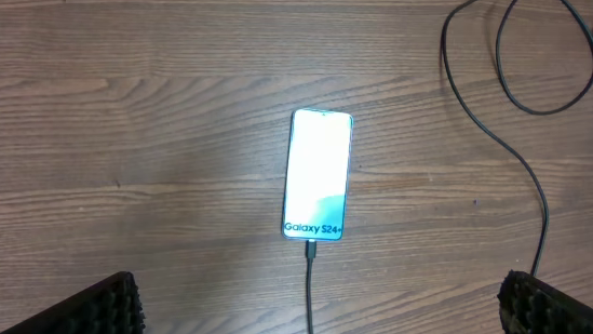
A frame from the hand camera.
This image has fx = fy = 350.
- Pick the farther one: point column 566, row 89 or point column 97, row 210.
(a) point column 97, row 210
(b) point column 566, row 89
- (b) point column 566, row 89
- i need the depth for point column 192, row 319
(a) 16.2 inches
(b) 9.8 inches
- (a) 16.2 inches
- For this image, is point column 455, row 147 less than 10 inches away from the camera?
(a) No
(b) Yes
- (a) No
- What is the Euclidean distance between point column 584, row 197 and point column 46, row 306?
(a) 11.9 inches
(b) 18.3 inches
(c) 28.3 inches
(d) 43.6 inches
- (c) 28.3 inches
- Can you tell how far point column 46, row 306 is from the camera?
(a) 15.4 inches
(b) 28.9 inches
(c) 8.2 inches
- (a) 15.4 inches
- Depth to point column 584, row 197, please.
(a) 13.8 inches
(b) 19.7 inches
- (b) 19.7 inches
